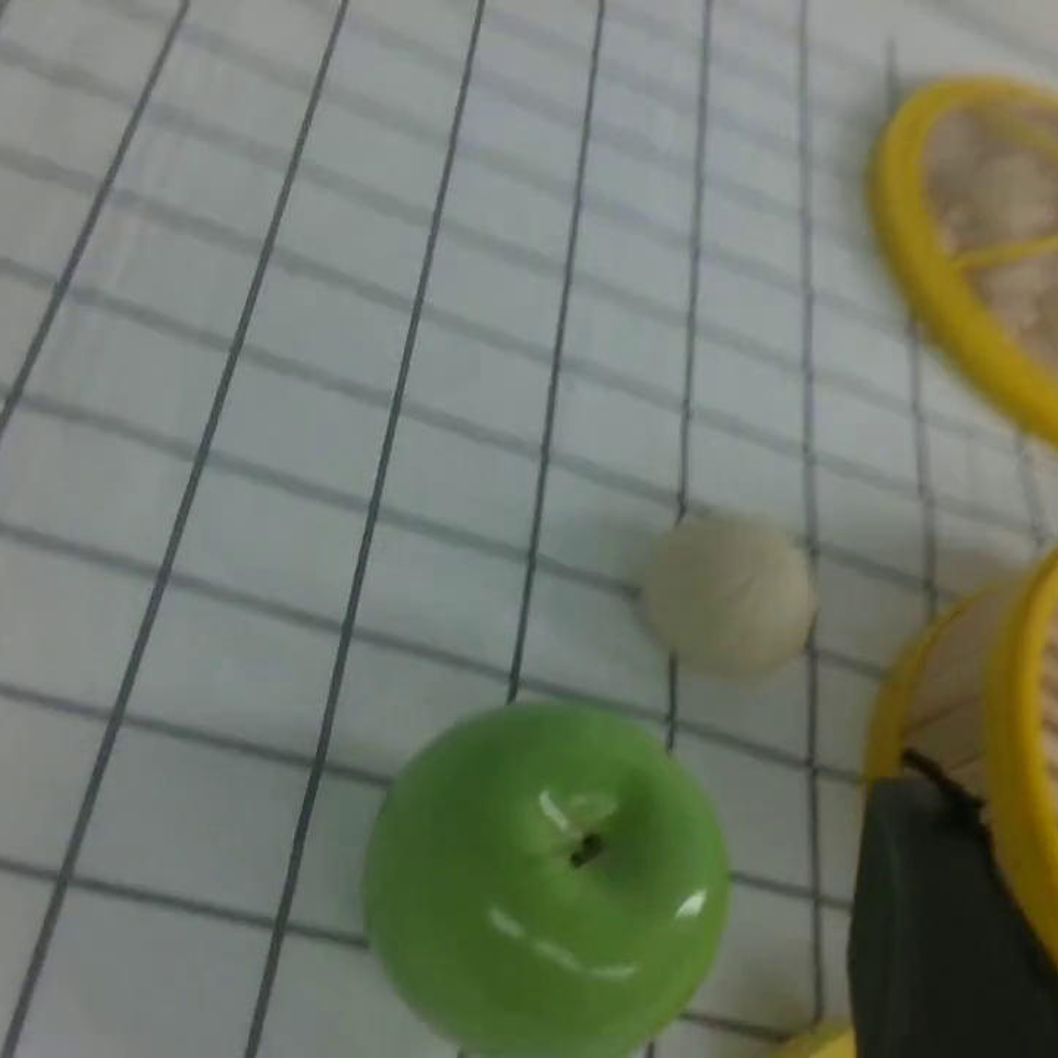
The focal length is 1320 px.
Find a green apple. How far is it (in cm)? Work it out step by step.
Pixel: (547, 854)
Edges: (363, 880), (728, 880)
Size in the image = 728 − 363 = 365 px
Actual size ≈ 7.8 cm
Distance from the camera = focal length × actual size ÷ size in the image = 1320 × 7.8 ÷ 365 = 28.2 cm
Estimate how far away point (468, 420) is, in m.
0.399
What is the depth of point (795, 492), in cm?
44.2
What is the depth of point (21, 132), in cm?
38.2
